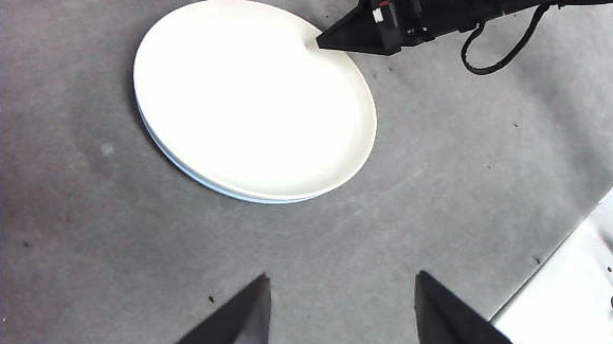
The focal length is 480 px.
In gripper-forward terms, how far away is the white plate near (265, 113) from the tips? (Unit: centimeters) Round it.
Around 30 cm forward.
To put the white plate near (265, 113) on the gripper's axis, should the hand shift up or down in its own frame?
The gripper should go down.
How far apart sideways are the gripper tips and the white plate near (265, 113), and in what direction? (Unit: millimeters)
70 mm left.
